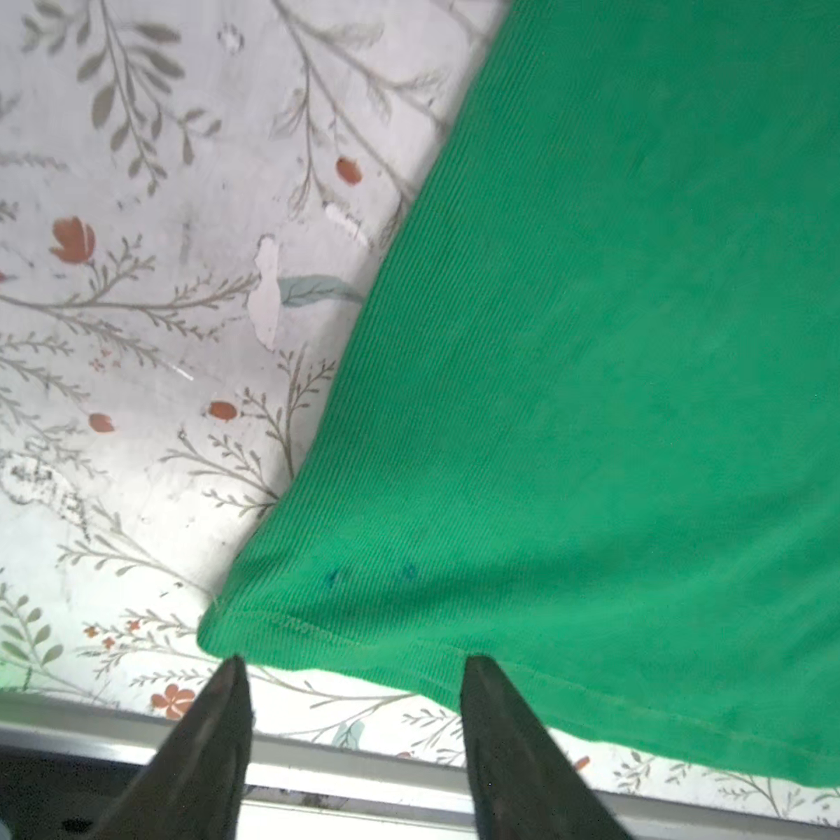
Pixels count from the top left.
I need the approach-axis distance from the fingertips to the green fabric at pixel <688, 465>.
0.090 m or so.
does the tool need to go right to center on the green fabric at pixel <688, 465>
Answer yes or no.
yes
